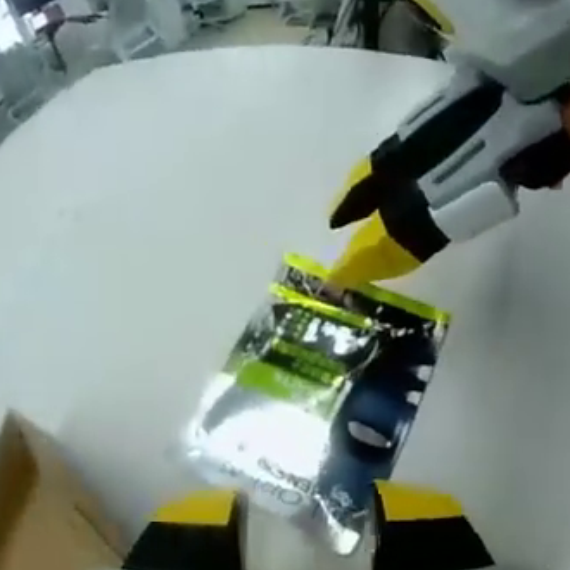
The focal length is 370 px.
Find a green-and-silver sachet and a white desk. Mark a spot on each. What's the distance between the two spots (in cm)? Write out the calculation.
Green-and-silver sachet: at (322, 398), depth ≈ 21.2 cm
White desk: at (123, 208), depth ≈ 32.2 cm
Difference in the image plane ≈ 25.3 cm
Depth difference = 32.2 − 21.2 = 11.0 cm
Total distance = √(difference in the image plane² + depth difference²) = √(25.3² + 11.0²) = 27.6 cm
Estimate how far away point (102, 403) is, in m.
0.222
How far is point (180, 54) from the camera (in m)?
0.583
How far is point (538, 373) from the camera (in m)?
0.203
